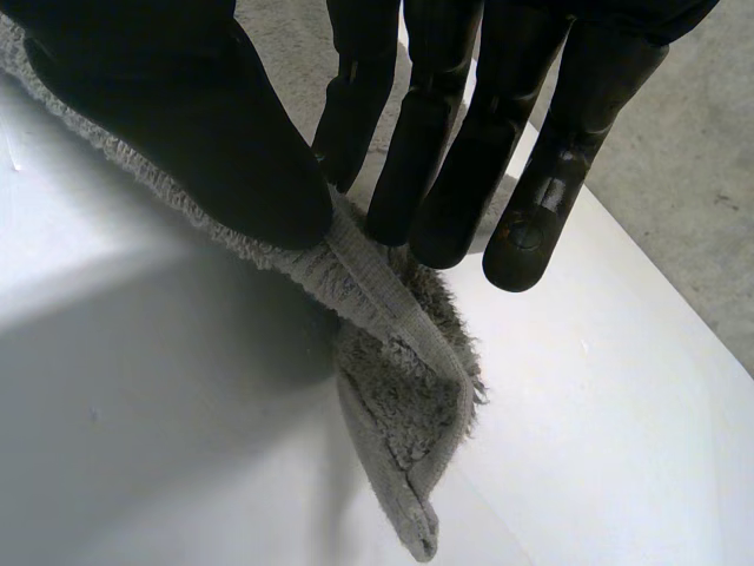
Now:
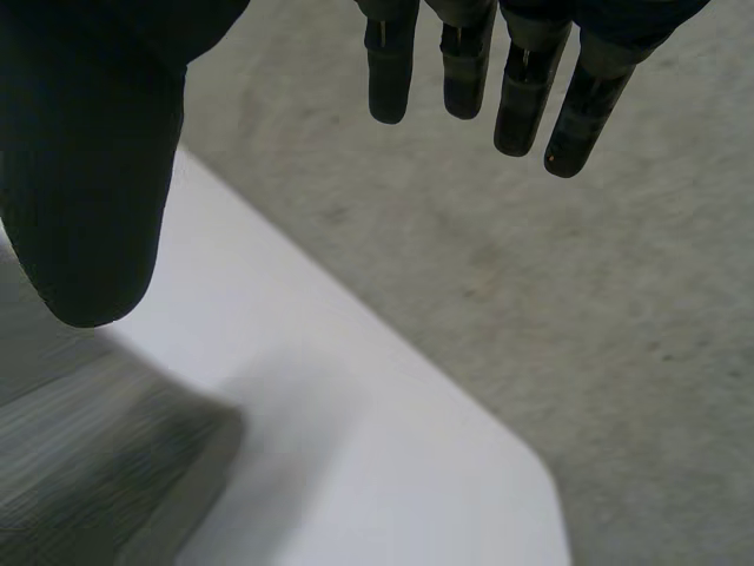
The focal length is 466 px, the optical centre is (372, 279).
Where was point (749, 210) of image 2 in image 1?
out of view
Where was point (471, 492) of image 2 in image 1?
[700, 385]
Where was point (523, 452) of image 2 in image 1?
[739, 369]
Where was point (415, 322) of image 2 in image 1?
[647, 221]
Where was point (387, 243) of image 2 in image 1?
[638, 134]
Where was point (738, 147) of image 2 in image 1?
out of view
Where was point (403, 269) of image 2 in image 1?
[650, 164]
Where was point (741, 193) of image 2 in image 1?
out of view
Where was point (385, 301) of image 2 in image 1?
[620, 195]
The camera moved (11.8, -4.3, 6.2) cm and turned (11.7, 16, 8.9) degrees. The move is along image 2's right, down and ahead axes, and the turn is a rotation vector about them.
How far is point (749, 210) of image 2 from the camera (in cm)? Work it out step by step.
Match in image 1: out of view, so can't triangulate
Estimated depth ≈ 51.3 cm
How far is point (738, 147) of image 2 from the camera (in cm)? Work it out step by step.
Match in image 1: out of view, so can't triangulate
Estimated depth ≈ 50.2 cm
